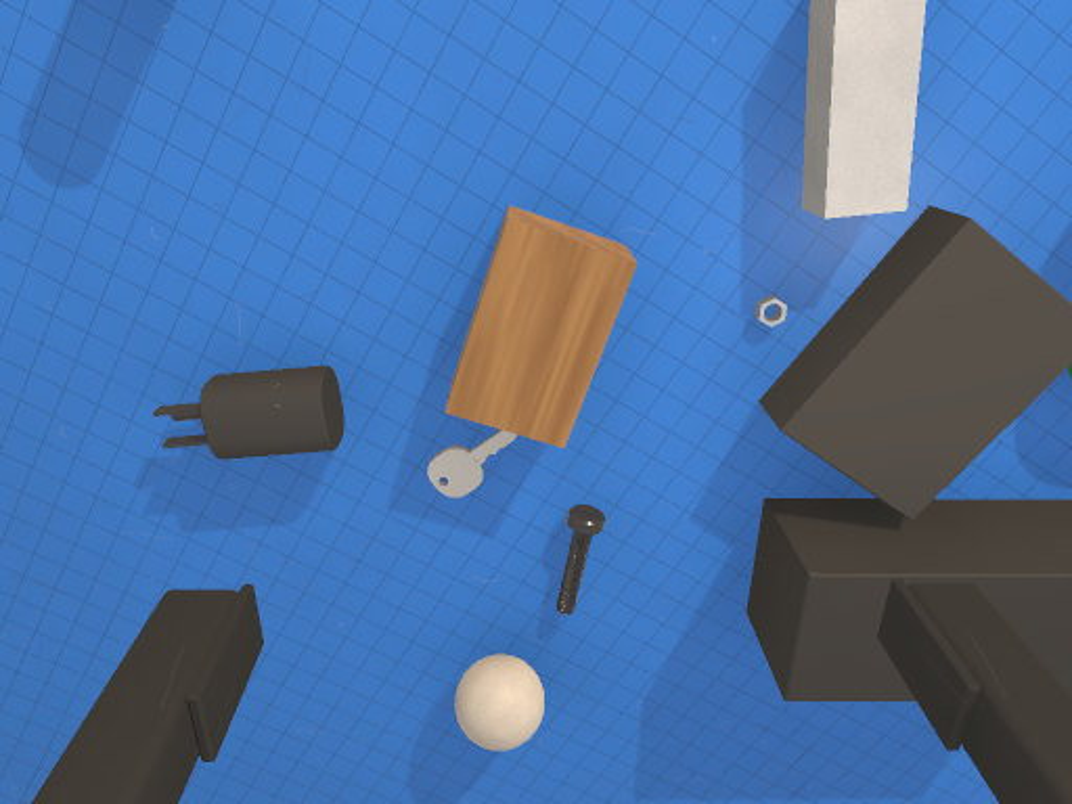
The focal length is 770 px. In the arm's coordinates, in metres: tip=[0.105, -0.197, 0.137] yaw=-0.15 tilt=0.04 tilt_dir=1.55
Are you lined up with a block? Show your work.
Block: at (539, 327)
Where the gripper would land: (546, 341)
Gap right in the image ≈ -0.002 m
Gap up in the image ≈ 0.005 m
Image right, in the arm's axes = (cos(yaw), sin(yaw)) = (cos(-0.15), sin(-0.15)) = (0.989, -0.149)
Image up, in the arm's axes = (-sin(yaw), cos(yaw)) = (0.149, 0.989)
Move = gap right × image right + gap up × image up = -0.002 × (0.989, -0.149) + 0.005 × (0.149, 0.989) = (-0.001, 0.005) m
New position = tip + move = (0.105, -0.197) + (-0.001, 0.005) = (0.104, -0.192) m
Distance to move = √((-0.001)² + 0.005²) = 0.005 m
Lined up (within 0.02 m)? 0.005 < 0.02, so yes
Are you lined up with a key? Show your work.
Key: at (463, 465)
Where the gripper would land: (546, 341)
Gap right in the image ≈ -0.030 m
Gap up in the image ≈ -0.061 m
Image right, in the arm's axes = (cos(yaw), sin(yaw)) = (cos(-0.15), sin(-0.15)) = (0.989, -0.149)
Image up, in the arm's axes = (-sin(yaw), cos(yaw)) = (0.149, 0.989)
Move = gap right × image right + gap up × image up = -0.030 × (0.989, -0.149) + (-0.061) × (0.149, 0.989) = (-0.039, -0.056) m
New position = tip + move = (0.105, -0.197) + (-0.039, -0.056) = (0.066, -0.253) m
Distance to move = √((-0.039)² + (-0.056)²) = 0.068 m
Lined up (within 0.02 m)? 0.068 ≥ 0.02, so no
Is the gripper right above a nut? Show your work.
Nut: at (773, 319)
Where the gripper would land: (546, 341)
Gap right in the image ≈ 0.086 m
Gap up in the image ≈ 0.001 m
Image right, in the arm's axes = (cos(yaw), sin(yaw)) = (cos(-0.15), sin(-0.15)) = (0.989, -0.149)
Image up, in the arm's axes = (-sin(yaw), cos(yaw)) = (0.149, 0.989)
Move = gap right × image right + gap up × image up = 0.086 × (0.989, -0.149) + 0.001 × (0.149, 0.989) = (0.085, -0.012) m
New position = tip + move = (0.105, -0.197) + (0.085, -0.012) = (0.190, -0.209) m
Distance to move = √(0.085² + (-0.012)²) = 0.086 m
Lined up (within 0.02 m)? 0.086 ≥ 0.02, so no
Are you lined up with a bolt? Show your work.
Bolt: at (578, 553)
Where the gripper would land: (546, 341)
Gap right in the image ≈ 0.017 m
Gap up in the image ≈ -0.097 m
Image right, in the arm's axes = (cos(yaw), sin(yaw)) = (cos(-0.15), sin(-0.15)) = (0.989, -0.149)
Image up, in the arm's axes = (-sin(yaw), cos(yaw)) = (0.149, 0.989)
Move = gap right × image right + gap up × image up = 0.017 × (0.989, -0.149) + (-0.097) × (0.149, 0.989) = (0.002, -0.098) m
New position = tip + move = (0.105, -0.197) + (0.002, -0.098) = (0.107, -0.295) m
Distance to move = √(0.002² + (-0.098)²) = 0.098 m
Lined up (within 0.02 m)? 0.098 ≥ 0.02, so no
